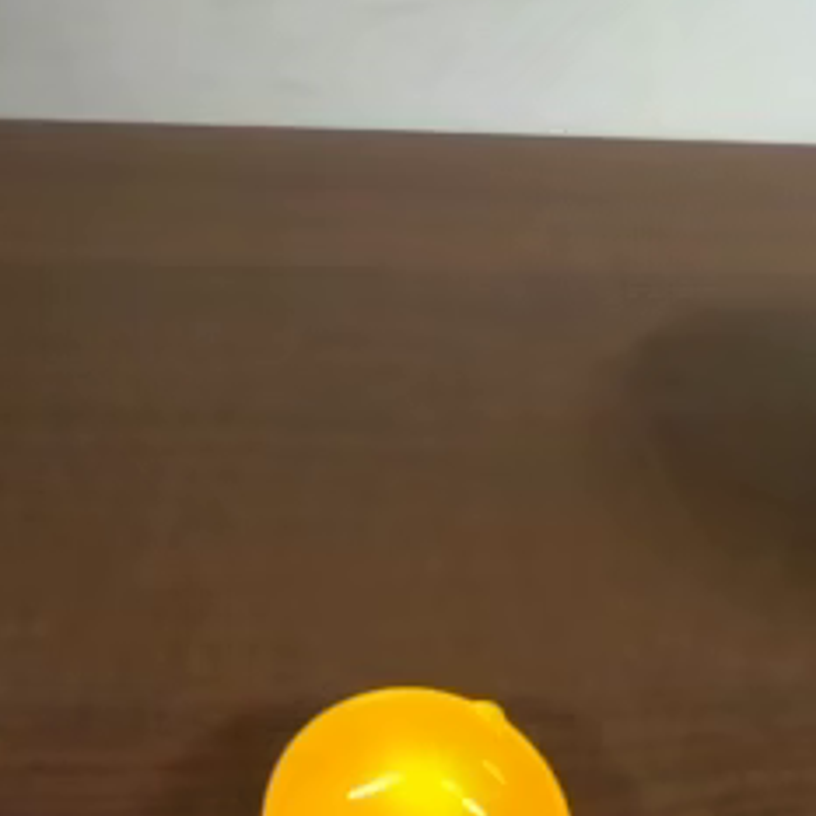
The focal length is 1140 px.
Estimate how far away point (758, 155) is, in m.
0.629
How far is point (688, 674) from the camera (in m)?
0.314
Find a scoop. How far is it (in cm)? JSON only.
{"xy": [415, 807], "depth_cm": 25.3}
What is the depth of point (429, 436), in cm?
39.9
